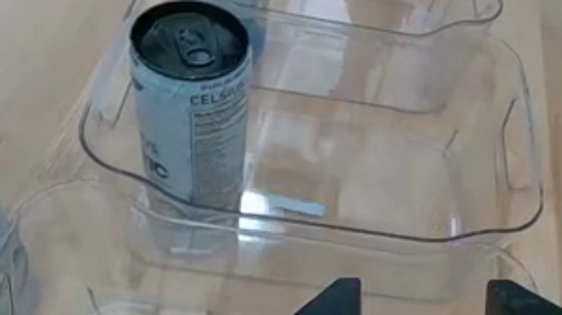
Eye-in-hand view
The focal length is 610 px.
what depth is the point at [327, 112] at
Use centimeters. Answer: 50.1
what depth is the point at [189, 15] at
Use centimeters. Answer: 30.9
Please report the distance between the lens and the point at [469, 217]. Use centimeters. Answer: 44.8
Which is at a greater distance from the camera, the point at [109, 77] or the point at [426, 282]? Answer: point at [109, 77]
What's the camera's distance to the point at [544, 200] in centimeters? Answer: 46.5
